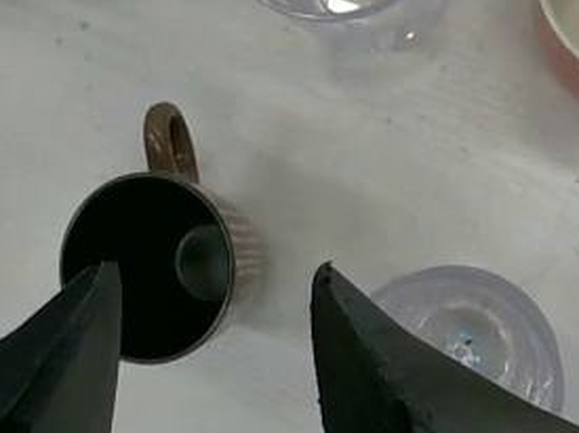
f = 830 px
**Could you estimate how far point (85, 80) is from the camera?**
That's 387 mm.

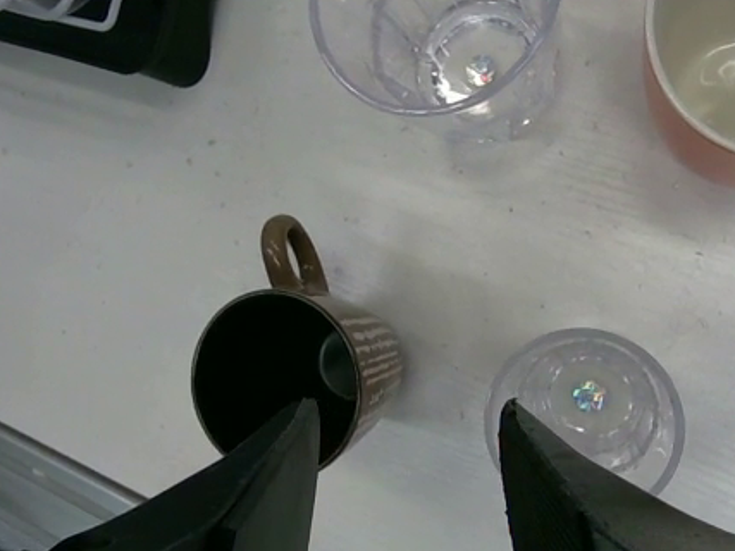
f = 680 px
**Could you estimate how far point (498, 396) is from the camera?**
That's 289 mm.

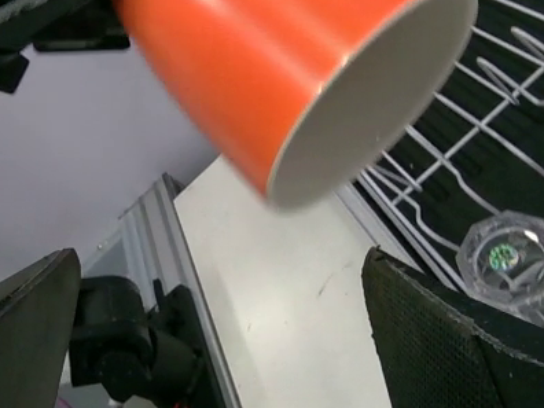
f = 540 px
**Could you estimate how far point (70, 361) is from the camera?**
That's 409 mm.

